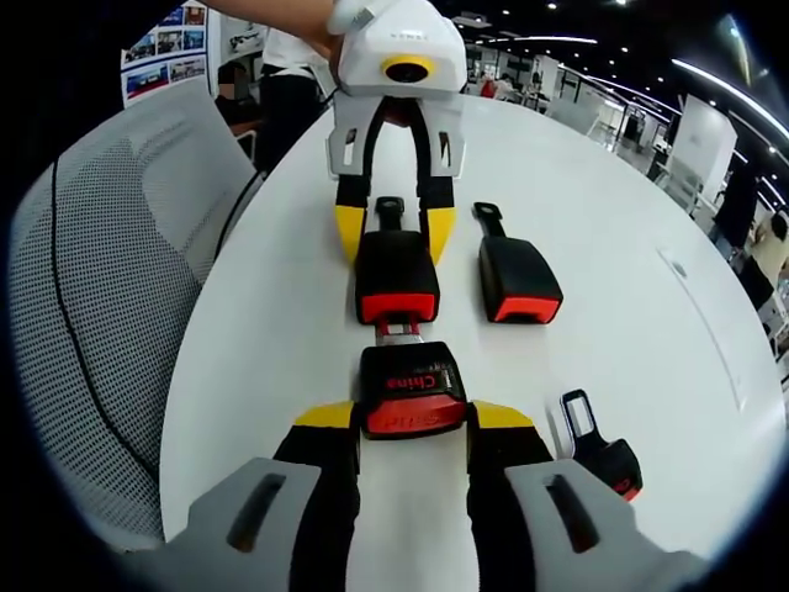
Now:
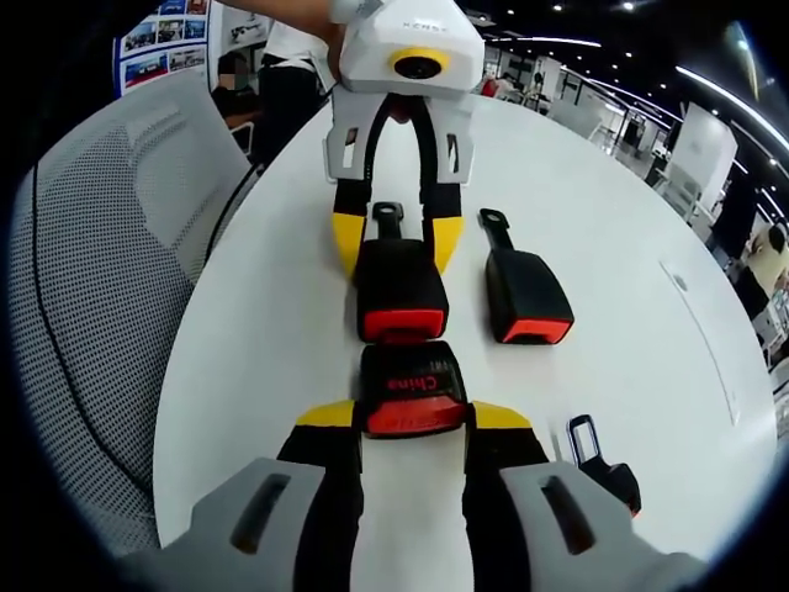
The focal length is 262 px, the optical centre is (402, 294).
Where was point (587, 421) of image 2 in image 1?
[581, 396]
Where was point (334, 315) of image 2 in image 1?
[336, 300]
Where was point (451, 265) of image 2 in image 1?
[446, 253]
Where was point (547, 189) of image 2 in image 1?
[543, 183]
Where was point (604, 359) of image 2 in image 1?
[599, 340]
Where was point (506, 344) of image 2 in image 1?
[497, 324]
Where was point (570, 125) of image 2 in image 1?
[568, 122]
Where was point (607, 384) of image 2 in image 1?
[602, 363]
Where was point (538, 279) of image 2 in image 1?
[528, 262]
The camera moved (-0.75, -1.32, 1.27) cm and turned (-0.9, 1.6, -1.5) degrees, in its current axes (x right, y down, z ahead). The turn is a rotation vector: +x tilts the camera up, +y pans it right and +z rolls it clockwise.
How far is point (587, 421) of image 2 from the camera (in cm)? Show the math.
Same point in image 1: (581, 396)
Lens distortion: too large to triangulate
Depth ≈ 12.4 cm
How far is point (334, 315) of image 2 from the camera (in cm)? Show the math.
Same point in image 1: (336, 300)
Lens distortion: small
With the camera's turn undone = (336, 300) rotated by (0.9, -1.6, 1.5) degrees = (328, 294)
Disparity in y = 294 − 315 = -21 px
Pixels from centre = 294 − 294 = 0 px
Depth = (focal length × move down − pixels from centre × move ahead) ÷ disparity = (262 × (-1.32) − 0 × 1.27) ÷ (-21) = (-345.84 − 0) ÷ (-21) = -345.84 ÷ (-21) = 16.5 cm
